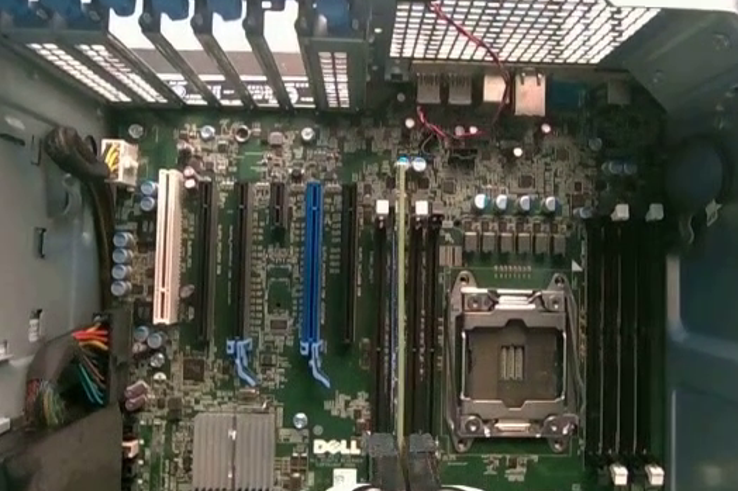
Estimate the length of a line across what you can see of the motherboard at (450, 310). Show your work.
Physical size ≈ 30.5 cm
Edge pixels: (134, 310), (659, 310)
Size in pixels = 659 - 134 = 525 px
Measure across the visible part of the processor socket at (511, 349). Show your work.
Physical size ≈ 8.4 cm
Edge pixels: (510, 437), (512, 289)
Size in pixels = sqrt((512 - 510)^2 + (437 - 289)^2) = 148 px
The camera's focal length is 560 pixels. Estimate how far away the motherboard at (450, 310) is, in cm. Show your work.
Distance = focal length * physical size / size in pixels = 560 * 30.5 / 525 = 32.5 cm
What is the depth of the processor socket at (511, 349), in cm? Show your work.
Distance = focal length * physical size / size in pixels = 560 * 8.4 / 148 = 31.8 cm
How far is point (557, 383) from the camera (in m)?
0.321
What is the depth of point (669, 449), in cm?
31.7
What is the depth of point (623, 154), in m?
0.331
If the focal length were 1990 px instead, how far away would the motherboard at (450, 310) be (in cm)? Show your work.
Distance = focal length * physical size / size in pixels = 1990 * 30.5 / 525 = 115.6 cm
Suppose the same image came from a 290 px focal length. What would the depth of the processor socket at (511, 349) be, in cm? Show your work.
Distance = focal length * physical size / size in pixels = 290 * 8.4 / 148 = 16.5 cm
